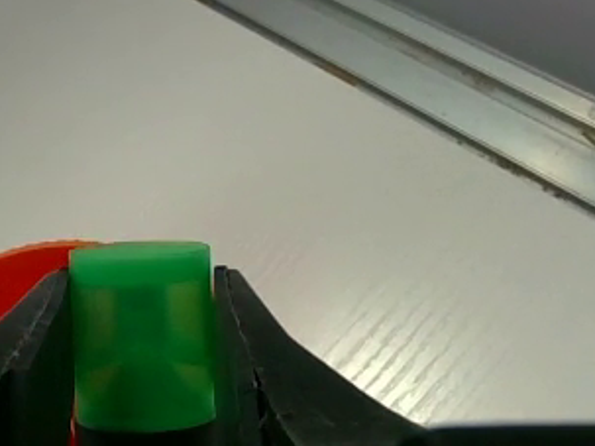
| the spot at pixel (554,18)/the spot at pixel (69,435) closer to camera | The spot at pixel (69,435). |
| the spot at pixel (55,112) depth from viewpoint | 0.371 m. |
| 3D dist the spot at pixel (69,435) to the spot at pixel (6,340) | 0.019 m. |
| the spot at pixel (169,122) observed depth | 0.353 m. |
